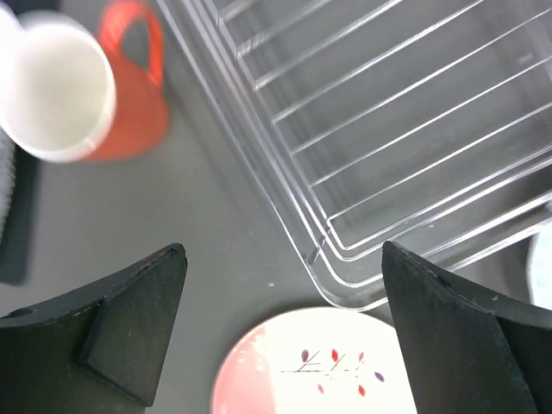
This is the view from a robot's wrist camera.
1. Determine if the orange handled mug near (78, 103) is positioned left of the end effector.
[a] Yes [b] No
a
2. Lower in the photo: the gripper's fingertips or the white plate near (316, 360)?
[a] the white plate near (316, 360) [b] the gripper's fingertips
a
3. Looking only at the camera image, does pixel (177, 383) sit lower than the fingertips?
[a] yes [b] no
a
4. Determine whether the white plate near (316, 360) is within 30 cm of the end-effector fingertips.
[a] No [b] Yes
b
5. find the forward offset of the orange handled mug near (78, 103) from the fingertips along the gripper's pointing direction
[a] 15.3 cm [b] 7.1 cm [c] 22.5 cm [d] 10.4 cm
a
